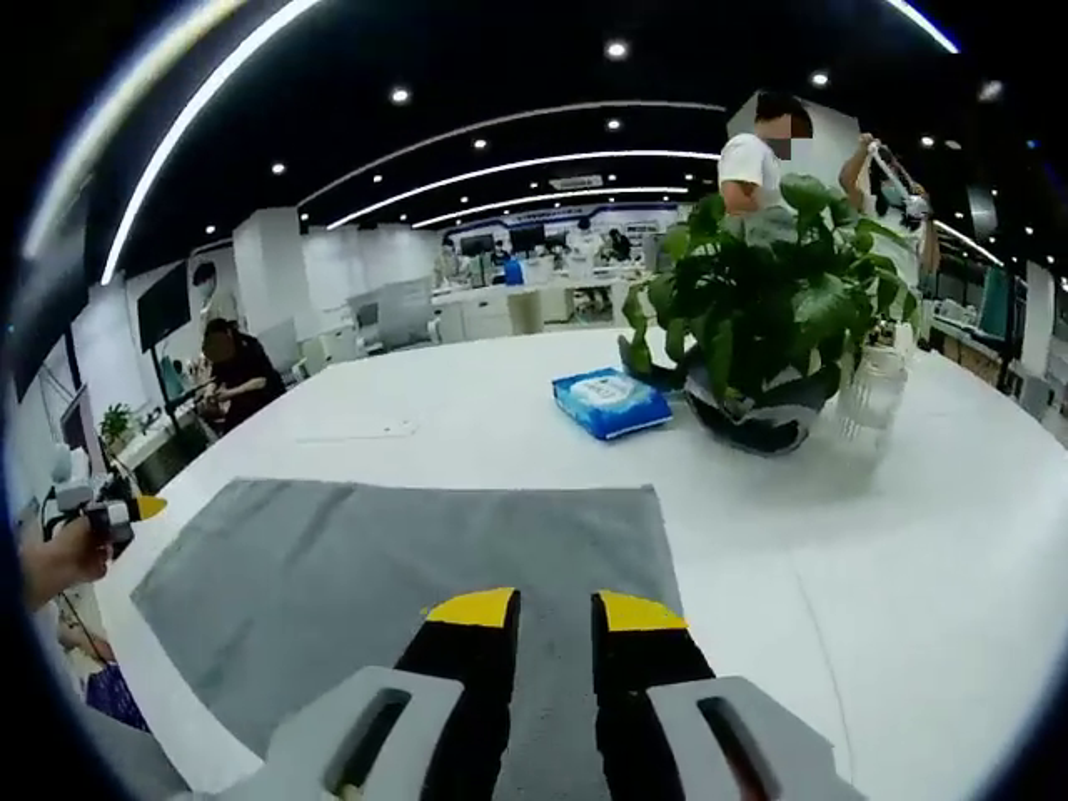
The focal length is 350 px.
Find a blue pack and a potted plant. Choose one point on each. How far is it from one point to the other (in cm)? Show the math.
Blue pack: at (606, 401), depth ~ 45.2 cm
Potted plant: at (770, 304), depth ~ 26.2 cm
Offset in the image plane ~ 14.9 cm
Depth offset = 45.2 - 26.2 = 19.0 cm
Total distance = sqrt(offset in the image plane**2 + depth offset**2) = sqrt(14.9**2 + 19.0**2) = 24.1 cm
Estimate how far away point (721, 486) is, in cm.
32.4
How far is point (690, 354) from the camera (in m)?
0.378
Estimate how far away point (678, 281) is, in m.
0.378
